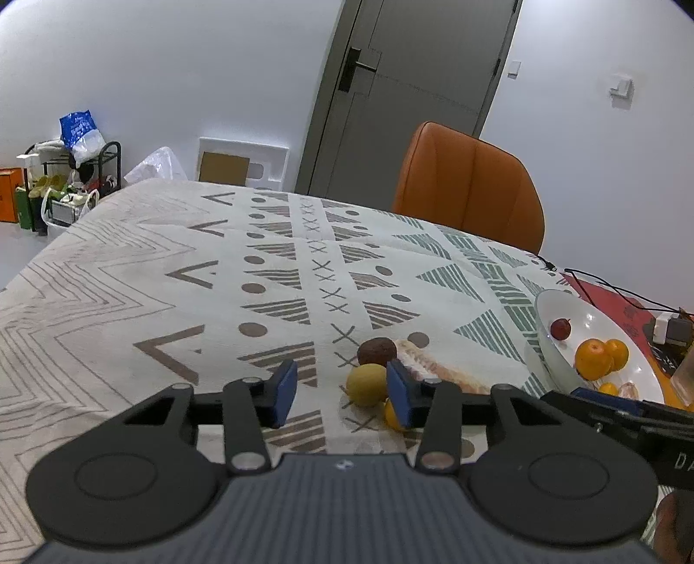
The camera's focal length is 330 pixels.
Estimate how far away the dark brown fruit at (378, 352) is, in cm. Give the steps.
Physical size ≈ 2.6 cm
Endpoints: (357, 352), (396, 352)
Size in pixels = 396 - 357 = 39 px
Distance = focal length × physical size / size in pixels = 330 × 2.6 / 39 = 22.0 cm
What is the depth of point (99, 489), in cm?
4.0
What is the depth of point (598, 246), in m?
0.82
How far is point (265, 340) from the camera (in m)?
0.20
